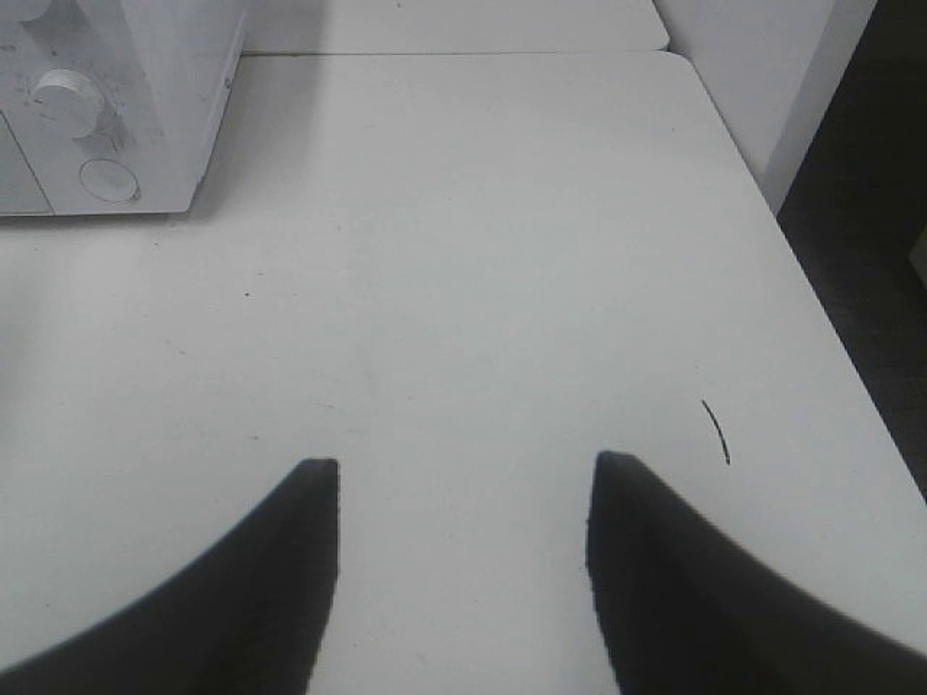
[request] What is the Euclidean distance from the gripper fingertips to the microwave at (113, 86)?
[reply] 40.5 centimetres
